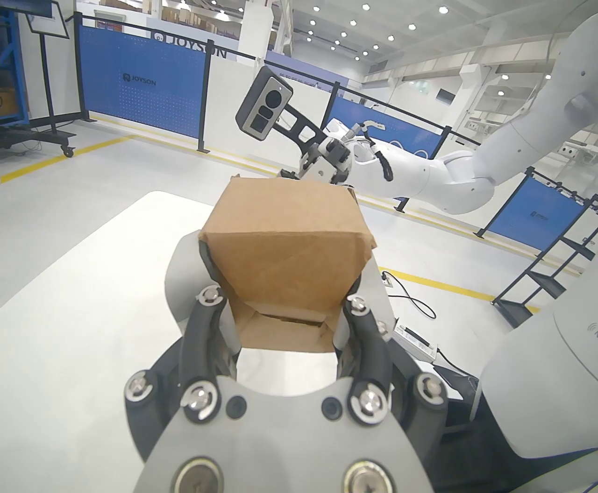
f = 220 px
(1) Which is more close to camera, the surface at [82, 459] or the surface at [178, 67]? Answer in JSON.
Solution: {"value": "surface at [82, 459]"}
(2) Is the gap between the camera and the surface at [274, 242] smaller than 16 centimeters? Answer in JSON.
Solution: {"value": true}
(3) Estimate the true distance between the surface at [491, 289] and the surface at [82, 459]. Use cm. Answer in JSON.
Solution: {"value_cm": 281}
